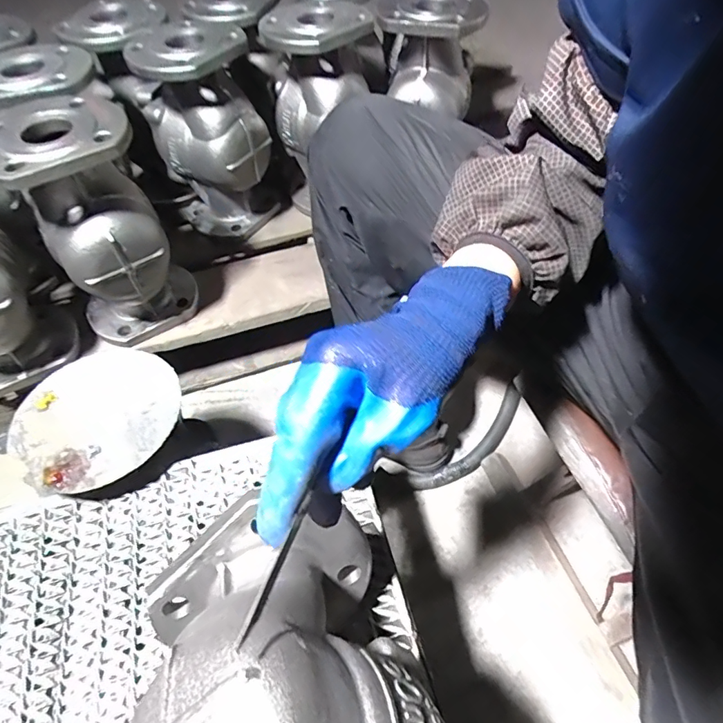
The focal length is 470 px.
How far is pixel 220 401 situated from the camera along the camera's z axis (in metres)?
0.78

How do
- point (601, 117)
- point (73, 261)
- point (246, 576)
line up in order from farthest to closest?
point (73, 261)
point (246, 576)
point (601, 117)

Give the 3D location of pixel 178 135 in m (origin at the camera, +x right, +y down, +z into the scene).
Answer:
(-0.264, -0.327, 0.685)

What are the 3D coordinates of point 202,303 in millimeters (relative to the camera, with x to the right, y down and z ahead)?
(-244, -89, 726)

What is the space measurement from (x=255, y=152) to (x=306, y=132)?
0.301 ft

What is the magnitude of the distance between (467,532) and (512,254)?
1.492ft

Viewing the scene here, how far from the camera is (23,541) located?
453 millimetres

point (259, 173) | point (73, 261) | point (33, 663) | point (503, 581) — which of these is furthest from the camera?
point (259, 173)

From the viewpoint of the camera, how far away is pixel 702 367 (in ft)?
0.76

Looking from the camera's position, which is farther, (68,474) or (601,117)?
(68,474)

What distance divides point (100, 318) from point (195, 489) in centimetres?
36.8

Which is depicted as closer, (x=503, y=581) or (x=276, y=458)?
(x=276, y=458)

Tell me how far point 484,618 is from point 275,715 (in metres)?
0.46

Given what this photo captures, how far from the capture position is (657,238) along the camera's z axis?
23.2cm

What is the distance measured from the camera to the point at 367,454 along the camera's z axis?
0.801 feet

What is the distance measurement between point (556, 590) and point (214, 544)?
0.45 metres

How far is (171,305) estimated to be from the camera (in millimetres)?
712

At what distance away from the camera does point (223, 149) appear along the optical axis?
690 millimetres

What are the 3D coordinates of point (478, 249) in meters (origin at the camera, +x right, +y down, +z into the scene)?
(0.074, -0.071, 0.300)

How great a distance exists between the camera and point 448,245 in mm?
331

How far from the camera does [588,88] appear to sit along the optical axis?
283 mm

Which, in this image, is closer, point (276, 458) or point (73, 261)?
point (276, 458)

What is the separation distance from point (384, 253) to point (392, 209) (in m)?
0.04
